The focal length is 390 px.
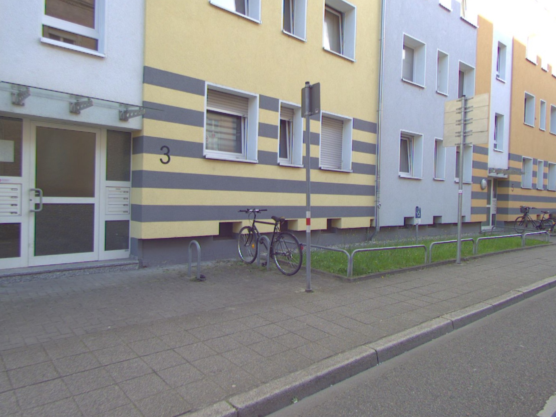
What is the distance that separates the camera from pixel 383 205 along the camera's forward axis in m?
11.3

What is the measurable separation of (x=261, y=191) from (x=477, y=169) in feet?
33.6

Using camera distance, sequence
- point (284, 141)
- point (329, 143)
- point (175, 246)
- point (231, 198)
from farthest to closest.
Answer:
point (329, 143), point (284, 141), point (231, 198), point (175, 246)

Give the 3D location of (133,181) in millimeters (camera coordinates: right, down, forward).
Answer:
(-2506, -444, 6714)

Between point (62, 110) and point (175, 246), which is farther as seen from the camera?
point (175, 246)

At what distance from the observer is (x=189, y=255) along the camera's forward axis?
20.4ft

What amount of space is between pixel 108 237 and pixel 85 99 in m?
2.16

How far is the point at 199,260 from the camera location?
287 inches

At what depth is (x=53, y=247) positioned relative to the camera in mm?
5965

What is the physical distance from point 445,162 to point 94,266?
11.5 metres

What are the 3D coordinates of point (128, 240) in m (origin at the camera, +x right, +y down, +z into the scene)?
(-2.60, 0.54, 6.79)

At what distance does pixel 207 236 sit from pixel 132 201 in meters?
1.55

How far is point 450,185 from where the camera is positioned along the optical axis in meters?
13.6

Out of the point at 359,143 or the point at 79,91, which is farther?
the point at 359,143

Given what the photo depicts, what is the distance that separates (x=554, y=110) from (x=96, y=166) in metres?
22.8

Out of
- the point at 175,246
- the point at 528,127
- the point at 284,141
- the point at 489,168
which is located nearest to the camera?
the point at 175,246

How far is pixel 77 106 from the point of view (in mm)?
5674

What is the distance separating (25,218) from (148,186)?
5.98 feet

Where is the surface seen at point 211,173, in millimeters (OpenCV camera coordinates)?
(-1253, -639, 7351)

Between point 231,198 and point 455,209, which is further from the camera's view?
point 455,209

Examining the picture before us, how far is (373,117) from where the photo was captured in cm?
1080

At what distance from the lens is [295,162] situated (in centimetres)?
918

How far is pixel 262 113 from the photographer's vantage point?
26.7ft
